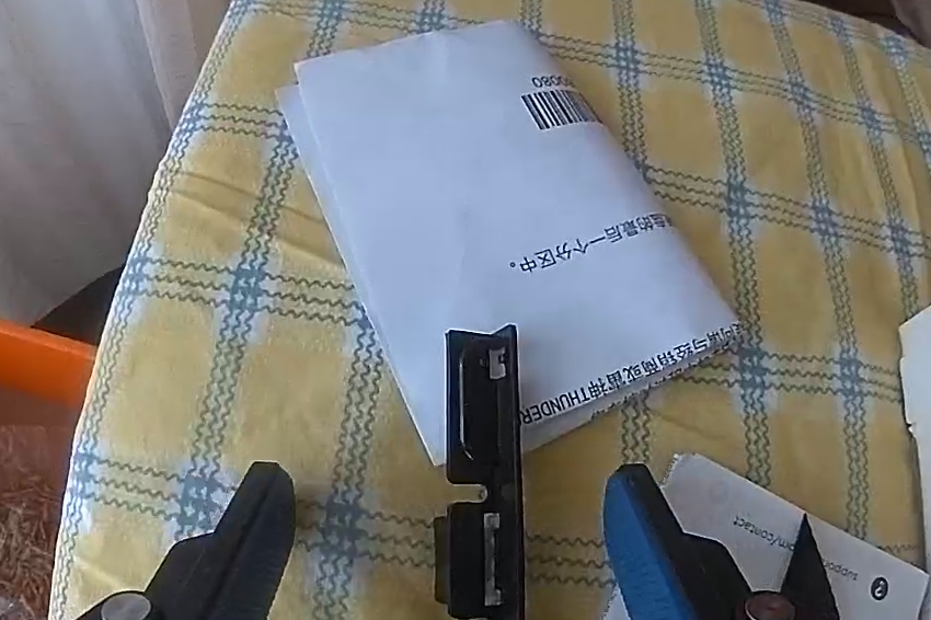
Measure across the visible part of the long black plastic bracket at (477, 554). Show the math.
Actual span: about 1.6 cm
Edge pixels: (436, 554), (524, 554)
Apparent span = 524 - 436 = 88 px
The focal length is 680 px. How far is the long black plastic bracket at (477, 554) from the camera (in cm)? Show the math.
Distance from the camera = focal length * actual span / apparent span = 680 * 1.6 / 88 = 12.4 cm
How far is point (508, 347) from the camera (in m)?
0.133
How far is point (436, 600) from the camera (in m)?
0.122
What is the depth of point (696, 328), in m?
0.141
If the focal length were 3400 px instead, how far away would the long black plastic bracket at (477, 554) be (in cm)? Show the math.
Distance from the camera = focal length * actual span / apparent span = 3400 * 1.6 / 88 = 61.8 cm
